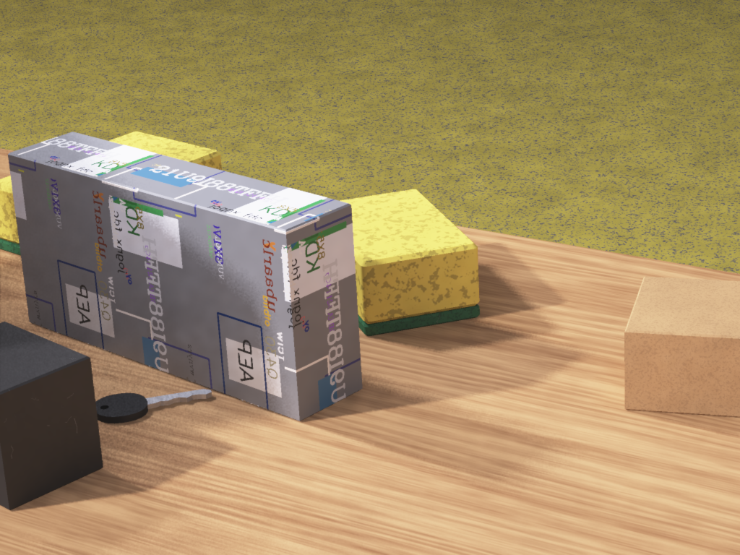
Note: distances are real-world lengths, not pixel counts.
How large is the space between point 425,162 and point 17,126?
771mm

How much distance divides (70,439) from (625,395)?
239 millimetres

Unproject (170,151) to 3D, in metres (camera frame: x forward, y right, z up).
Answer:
(1.084, -0.113, 0.071)

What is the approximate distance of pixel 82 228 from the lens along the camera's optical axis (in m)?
0.906

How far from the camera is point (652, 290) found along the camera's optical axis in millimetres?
861

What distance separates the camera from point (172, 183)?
0.873 meters

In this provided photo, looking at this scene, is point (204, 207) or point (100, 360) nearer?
point (204, 207)

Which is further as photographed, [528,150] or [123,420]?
[528,150]

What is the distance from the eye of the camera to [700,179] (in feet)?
9.528

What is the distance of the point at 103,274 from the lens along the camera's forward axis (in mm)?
906

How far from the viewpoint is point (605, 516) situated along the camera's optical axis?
2.460ft

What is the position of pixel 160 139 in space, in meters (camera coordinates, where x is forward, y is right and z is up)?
(1.106, -0.121, 0.079)

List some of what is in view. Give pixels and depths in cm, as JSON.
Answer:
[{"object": "box", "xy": [191, 270], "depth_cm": 86.0}, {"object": "sponge", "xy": [410, 264], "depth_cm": 91.7}]

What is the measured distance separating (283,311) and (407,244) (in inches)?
4.78

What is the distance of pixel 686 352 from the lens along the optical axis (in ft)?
2.682

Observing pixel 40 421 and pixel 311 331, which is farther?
pixel 311 331

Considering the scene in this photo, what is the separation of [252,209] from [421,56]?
283.3cm

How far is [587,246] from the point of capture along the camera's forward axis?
105.10 inches
